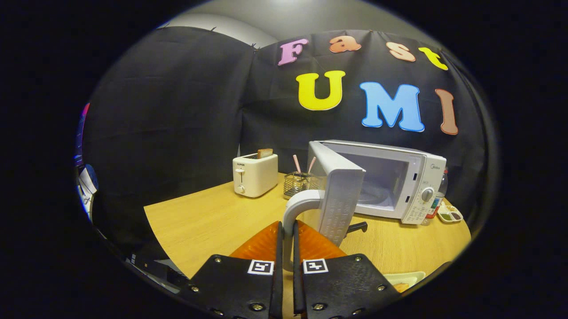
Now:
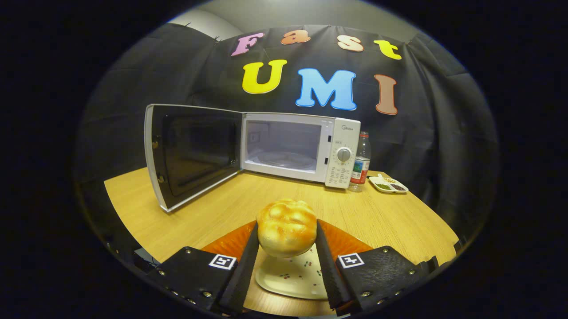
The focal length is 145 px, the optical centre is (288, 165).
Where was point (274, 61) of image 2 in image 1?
[330, 73]
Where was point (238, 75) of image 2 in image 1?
[292, 87]
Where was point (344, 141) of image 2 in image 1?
[430, 181]
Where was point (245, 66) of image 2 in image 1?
[297, 77]
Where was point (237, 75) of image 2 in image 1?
[290, 88]
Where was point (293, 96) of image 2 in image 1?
[359, 115]
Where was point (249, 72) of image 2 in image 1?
[304, 85]
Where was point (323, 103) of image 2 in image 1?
[391, 124]
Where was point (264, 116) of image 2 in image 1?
[348, 147]
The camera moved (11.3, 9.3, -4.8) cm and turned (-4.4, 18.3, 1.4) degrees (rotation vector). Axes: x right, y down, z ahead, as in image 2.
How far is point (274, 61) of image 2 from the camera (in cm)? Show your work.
In image 1: (330, 73)
Lens distortion: too large to triangulate
Estimated depth: about 71.5 cm
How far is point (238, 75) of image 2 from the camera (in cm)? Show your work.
In image 1: (292, 87)
Lens distortion: too large to triangulate
Estimated depth: about 78.3 cm
